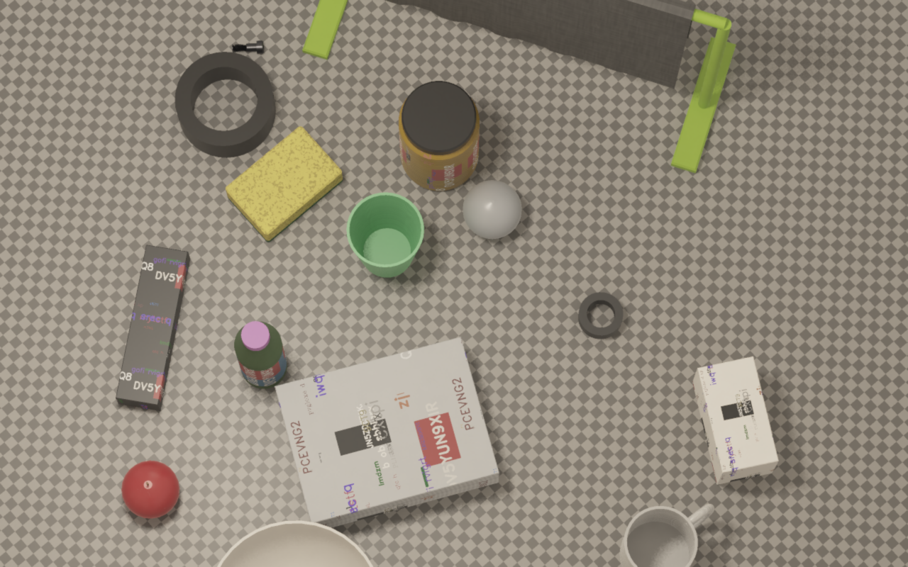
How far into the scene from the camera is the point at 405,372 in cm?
336.6

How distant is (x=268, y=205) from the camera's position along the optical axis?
3.437 meters

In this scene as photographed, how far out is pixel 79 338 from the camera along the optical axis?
11.279 feet

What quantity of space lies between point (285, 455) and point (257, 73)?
0.437 metres

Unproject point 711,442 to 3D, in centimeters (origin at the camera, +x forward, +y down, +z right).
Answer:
(337.0, 17.6, 28.5)

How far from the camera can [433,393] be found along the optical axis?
11.026ft

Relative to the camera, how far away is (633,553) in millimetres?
3376

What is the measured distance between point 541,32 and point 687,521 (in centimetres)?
56.7

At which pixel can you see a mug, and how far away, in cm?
(662,537), 338.0 cm

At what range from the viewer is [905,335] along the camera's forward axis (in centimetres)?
343.9

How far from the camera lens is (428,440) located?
3.348 meters

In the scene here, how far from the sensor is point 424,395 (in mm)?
3360

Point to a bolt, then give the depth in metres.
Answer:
[250,47], 3.508 metres

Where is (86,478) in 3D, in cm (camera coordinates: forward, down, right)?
(340.0, 21.7, -41.1)

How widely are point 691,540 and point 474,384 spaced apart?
294 mm

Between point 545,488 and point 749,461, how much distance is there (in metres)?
0.234
